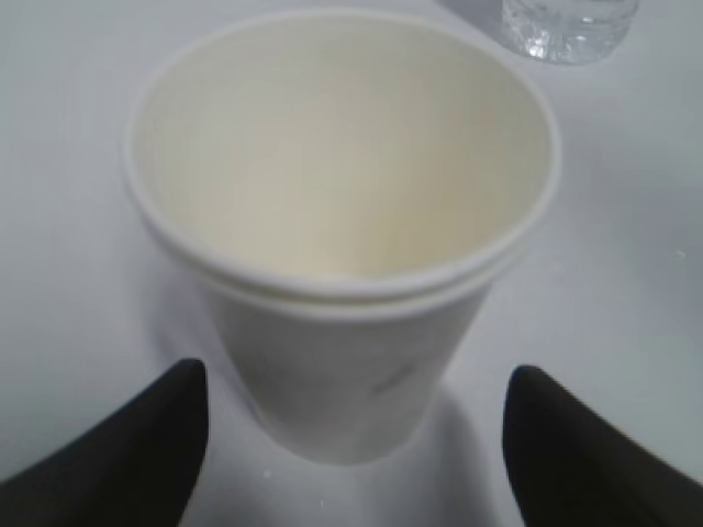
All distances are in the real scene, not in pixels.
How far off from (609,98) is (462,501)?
0.195 meters

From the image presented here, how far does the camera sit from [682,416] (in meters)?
0.146

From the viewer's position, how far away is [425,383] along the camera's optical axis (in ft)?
0.464

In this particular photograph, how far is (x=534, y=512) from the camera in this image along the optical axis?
104 mm

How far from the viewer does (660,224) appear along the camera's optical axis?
195 millimetres

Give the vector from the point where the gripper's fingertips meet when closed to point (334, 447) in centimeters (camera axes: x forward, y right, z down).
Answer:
(0.7, -0.6, 1.6)

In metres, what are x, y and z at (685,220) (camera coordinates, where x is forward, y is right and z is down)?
(0.197, 0.121, -0.009)

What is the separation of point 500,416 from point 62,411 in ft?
0.376

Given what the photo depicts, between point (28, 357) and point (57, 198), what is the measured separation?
2.55 inches

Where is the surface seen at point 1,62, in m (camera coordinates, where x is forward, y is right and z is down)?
(0.249, -0.160, -0.084)

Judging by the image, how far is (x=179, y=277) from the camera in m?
0.171

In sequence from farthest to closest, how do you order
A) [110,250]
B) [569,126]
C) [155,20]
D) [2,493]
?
[155,20]
[569,126]
[110,250]
[2,493]

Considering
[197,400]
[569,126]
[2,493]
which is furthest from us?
[569,126]

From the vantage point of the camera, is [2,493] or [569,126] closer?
[2,493]

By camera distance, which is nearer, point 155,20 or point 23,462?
point 23,462

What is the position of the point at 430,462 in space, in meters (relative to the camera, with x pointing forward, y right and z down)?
(0.136, 0.020, 0.054)

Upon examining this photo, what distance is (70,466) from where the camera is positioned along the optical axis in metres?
0.077

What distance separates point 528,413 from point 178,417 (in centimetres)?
6.7

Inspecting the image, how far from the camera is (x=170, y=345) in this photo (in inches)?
6.12

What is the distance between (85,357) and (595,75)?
0.808 ft

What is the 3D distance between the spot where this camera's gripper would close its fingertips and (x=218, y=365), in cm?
5.1

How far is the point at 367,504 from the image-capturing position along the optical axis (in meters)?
0.129

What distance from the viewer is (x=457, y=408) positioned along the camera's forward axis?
0.477 ft

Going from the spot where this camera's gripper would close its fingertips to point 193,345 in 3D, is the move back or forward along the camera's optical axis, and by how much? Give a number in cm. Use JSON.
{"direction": "forward", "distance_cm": 3.5}

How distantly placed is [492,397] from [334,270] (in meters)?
0.057

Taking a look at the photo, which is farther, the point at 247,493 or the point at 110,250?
the point at 110,250

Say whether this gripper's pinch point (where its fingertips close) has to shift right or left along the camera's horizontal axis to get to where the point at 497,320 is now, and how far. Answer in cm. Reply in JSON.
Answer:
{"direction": "right", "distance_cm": 4.2}
